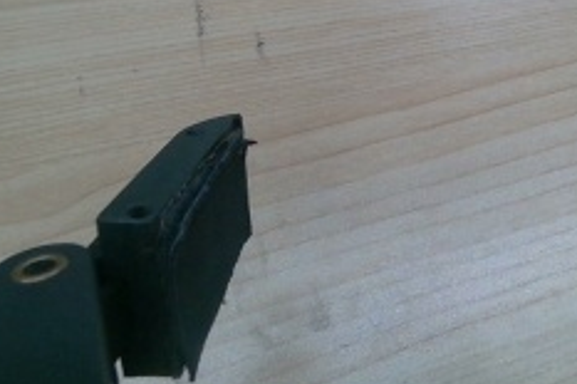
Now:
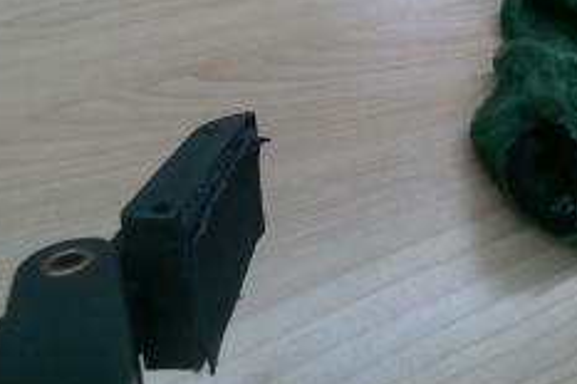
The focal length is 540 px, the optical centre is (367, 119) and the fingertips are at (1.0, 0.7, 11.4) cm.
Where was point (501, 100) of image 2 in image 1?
out of view
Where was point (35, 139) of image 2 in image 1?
out of view
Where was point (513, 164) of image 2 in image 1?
out of view
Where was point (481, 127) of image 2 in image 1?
out of view
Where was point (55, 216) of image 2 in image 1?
[259, 10]
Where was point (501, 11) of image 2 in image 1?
out of view
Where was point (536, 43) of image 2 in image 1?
out of view
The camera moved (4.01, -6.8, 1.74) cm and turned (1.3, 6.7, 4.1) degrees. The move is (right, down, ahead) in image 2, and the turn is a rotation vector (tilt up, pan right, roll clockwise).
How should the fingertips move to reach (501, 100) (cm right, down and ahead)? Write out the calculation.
Match in image 1: out of view, so can't triangulate
Estimated depth ≈ 21.6 cm
Right of the camera = (x − centre x) × depth ÷ focal length = (501 − 367) × 21.6 ÷ 540 = 5.4 cm
Down from the camera = (y − centre y) × depth ÷ focal length = (100 − 119) × 21.6 ÷ 540 = -0.8 cm
From the fingertips = (right, down, depth) − fingertips = (5.4, -0.8, 21.6) − (1.0, 0.7, 11.4) = (4.4, -1.5, 10.2) cm
If I closed now, would that point be between the fingertips? no
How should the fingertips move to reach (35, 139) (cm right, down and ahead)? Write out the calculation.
Match in image 1: out of view, so can't triangulate
Estimated depth ≈ 20.4 cm
Right of the camera = (x − centre x) × depth ÷ focal length = (35 − 367) × 20.4 ÷ 540 = -12.5 cm
Down from the camera = (y − centre y) × depth ÷ focal length = (139 − 119) × 20.4 ÷ 540 = 0.8 cm
From the fingertips = (right, down, depth) − fingertips = (-12.5, 0.8, 20.4) − (1.0, 0.7, 11.4) = (-13.5, 0.1, 9.0) cm
If I closed now, would that point be between the fingertips? no
